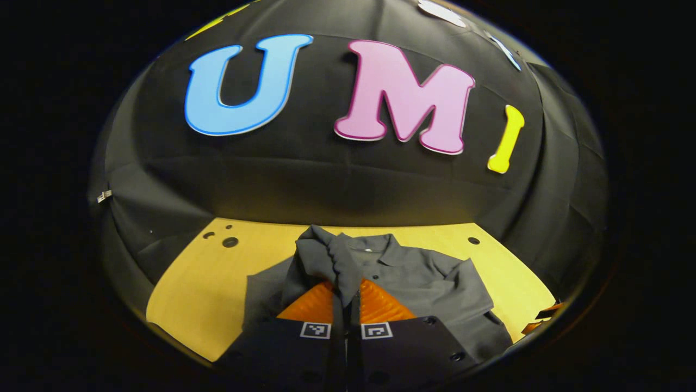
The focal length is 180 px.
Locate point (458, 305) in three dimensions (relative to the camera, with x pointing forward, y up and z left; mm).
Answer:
(246, -255, -238)

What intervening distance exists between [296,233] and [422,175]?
42.8 centimetres

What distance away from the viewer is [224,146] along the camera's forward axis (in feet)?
1.122

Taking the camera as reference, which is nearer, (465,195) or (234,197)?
(234,197)

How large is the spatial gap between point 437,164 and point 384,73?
308 mm

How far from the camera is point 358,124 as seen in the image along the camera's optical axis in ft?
1.173

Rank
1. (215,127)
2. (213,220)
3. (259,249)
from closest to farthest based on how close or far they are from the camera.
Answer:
(215,127)
(259,249)
(213,220)

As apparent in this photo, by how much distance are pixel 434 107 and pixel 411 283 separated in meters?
0.483

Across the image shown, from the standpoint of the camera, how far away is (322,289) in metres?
0.113

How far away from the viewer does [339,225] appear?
0.562 meters

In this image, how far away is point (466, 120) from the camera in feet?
1.162

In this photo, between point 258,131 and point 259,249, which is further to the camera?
point 259,249

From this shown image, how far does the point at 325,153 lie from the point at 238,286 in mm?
409

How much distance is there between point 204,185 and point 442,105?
28.68 inches

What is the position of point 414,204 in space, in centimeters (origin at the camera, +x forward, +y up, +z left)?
(52.3, -1.7, -21.5)

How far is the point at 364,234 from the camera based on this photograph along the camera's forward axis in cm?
54.5

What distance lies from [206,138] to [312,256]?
0.448m

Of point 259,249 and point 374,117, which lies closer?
point 374,117

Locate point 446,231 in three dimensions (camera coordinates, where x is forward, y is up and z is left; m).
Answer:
(0.583, -0.135, -0.384)

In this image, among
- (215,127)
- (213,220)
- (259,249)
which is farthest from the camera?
(213,220)

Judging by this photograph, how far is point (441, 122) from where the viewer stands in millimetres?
356

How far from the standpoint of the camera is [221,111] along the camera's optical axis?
279 mm

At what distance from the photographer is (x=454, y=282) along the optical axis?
0.320 m
